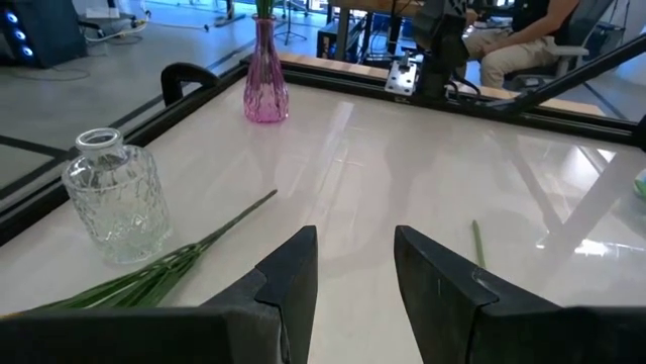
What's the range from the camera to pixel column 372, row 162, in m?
Approximately 0.441 m.
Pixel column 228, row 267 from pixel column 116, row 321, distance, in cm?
Approximately 26.5 cm.
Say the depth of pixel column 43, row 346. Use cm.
Approximately 3.6 cm.
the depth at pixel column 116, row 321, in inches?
Approximately 1.4 in.
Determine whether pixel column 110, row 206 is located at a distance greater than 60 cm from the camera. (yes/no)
No.
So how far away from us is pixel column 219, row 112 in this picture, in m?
Approximately 0.516 m.
